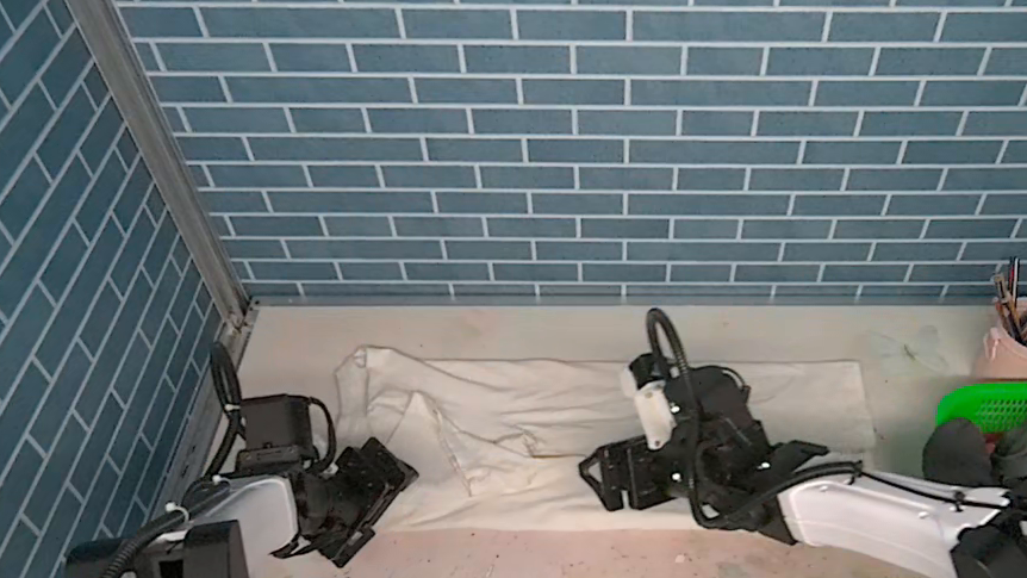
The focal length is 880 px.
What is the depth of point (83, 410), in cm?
92.3
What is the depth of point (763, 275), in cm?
124.3
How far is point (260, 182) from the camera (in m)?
1.116
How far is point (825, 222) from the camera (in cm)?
116.6
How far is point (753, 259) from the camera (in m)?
1.211
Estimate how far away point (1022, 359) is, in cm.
105.7
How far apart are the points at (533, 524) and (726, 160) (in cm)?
50.5
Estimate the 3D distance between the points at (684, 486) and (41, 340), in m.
0.641
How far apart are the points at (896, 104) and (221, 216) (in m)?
0.865
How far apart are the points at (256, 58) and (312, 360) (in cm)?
37.6
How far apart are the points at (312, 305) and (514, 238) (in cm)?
32.7
